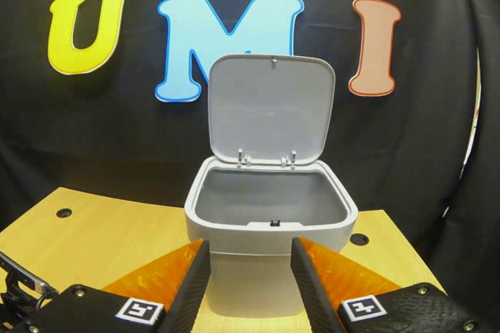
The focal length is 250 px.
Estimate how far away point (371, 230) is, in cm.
55.6
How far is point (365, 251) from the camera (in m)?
0.47
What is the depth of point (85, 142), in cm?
58.9
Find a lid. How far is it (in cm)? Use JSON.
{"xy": [271, 91], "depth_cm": 35.1}
